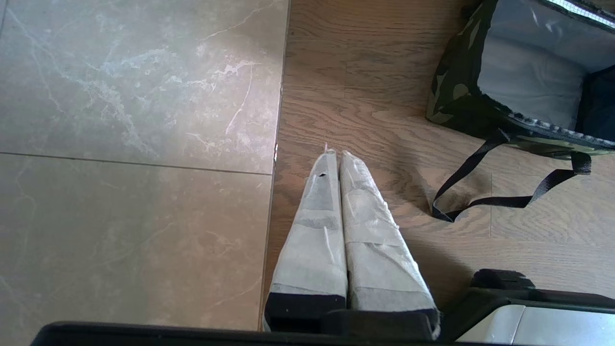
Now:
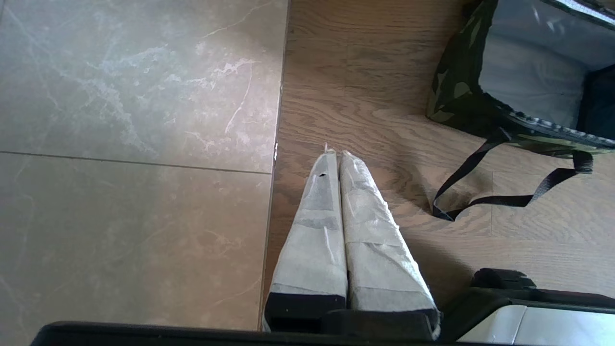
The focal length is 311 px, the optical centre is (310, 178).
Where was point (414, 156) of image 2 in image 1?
[414, 157]
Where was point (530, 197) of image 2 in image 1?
[529, 198]
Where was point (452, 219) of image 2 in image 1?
[452, 220]
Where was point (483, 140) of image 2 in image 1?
[482, 141]
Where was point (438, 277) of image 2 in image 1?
[437, 278]
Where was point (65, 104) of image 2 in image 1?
[67, 105]
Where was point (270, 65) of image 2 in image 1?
[270, 67]
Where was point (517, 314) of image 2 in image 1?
[516, 313]
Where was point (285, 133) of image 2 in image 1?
[285, 135]
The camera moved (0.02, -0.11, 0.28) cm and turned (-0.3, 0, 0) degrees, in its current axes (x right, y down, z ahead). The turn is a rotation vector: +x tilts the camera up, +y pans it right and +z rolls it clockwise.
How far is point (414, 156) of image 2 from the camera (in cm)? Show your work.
Same point in image 1: (414, 157)
Lens distortion: small
With the camera's turn undone = (414, 157) rotated by (0.3, 0, 0) degrees = (414, 155)
Parallax in y = 155 - 156 = -1 px, too small to triangulate
Estimated depth ~ 61.7 cm
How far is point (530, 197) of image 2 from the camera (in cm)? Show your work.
Same point in image 1: (529, 198)
Lens distortion: small
With the camera's turn undone = (529, 198) rotated by (0.3, 0, 0) degrees = (529, 196)
Parallax in x = 529 - 530 = -1 px, too small to triangulate
Estimated depth ~ 57.1 cm
